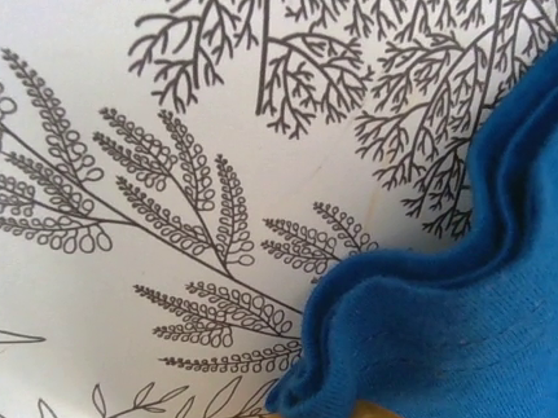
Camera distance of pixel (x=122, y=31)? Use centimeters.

Approx. 6.5 centimeters.

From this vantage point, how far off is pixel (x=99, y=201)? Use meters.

Approx. 0.072 meters.

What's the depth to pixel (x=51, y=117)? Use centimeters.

Approx. 6.7 centimeters.

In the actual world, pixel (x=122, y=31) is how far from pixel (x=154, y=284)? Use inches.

Approx. 1.4 inches.

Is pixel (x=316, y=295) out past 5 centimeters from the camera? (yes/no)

Yes.

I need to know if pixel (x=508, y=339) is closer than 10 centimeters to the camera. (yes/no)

Yes.

